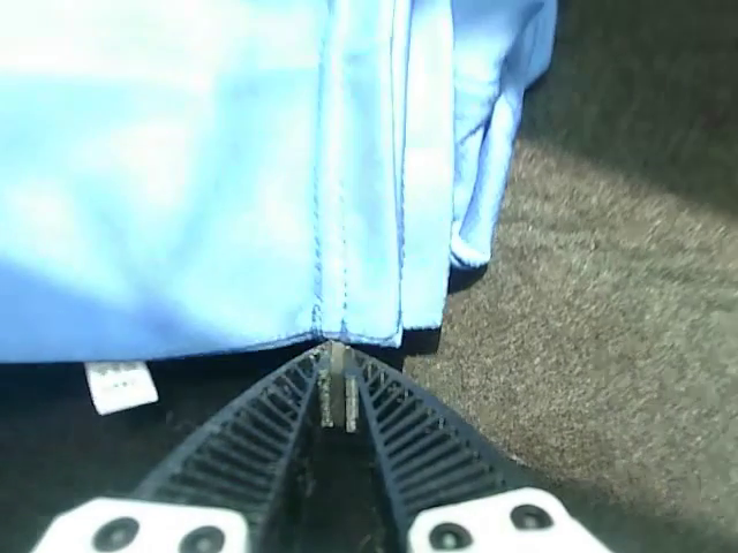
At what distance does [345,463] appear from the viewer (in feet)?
0.457

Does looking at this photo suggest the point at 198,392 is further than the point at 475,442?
Yes

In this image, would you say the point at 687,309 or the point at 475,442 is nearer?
the point at 475,442

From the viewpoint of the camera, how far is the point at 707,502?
5.50 inches

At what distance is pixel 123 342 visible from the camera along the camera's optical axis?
0.407ft

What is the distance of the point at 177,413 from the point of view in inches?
5.62

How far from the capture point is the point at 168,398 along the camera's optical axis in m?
0.142

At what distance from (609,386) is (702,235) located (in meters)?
0.046

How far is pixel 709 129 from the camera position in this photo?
0.135 metres

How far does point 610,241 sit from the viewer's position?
0.447 ft

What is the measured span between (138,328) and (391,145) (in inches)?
2.85

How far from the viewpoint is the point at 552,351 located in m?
0.138

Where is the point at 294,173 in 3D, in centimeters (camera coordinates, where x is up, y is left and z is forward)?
(2.2, 1.6, 12.0)

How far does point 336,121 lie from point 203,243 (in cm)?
4.1

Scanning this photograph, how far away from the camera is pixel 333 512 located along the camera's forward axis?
0.141 m

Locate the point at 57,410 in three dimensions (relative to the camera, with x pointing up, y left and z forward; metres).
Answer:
(-0.039, 0.084, 0.144)

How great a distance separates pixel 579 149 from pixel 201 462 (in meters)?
0.114

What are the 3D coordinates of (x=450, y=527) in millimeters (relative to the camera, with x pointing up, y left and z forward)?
(-36, -12, 74)

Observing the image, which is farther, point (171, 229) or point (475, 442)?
point (171, 229)

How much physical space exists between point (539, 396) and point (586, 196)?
5.4 cm

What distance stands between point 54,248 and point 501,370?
11.3 centimetres
